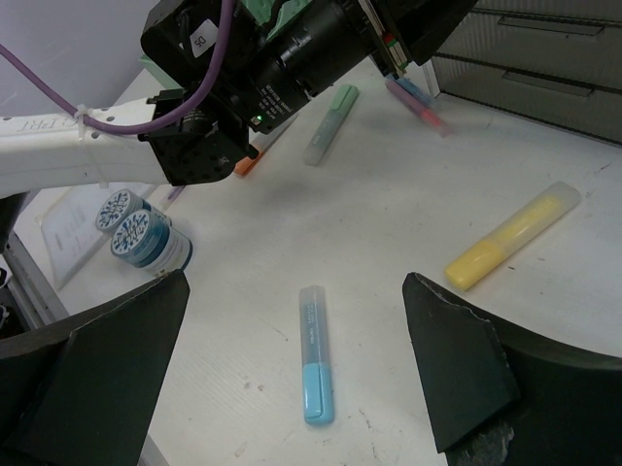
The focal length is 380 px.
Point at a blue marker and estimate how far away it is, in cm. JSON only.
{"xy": [318, 410], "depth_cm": 29.3}
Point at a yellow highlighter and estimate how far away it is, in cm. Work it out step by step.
Location: (560, 196)
Endpoints: (451, 282), (572, 188)
Size in pixels = √((572 - 451)² + (282 - 188)²) = 153 px
True size ≈ 11.9 cm
Depth = focal length · true size / size in pixels = 380 · 11.9 / 153 = 29.6 cm
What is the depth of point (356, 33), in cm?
26.2
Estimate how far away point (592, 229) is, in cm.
28.0
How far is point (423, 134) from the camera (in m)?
0.400
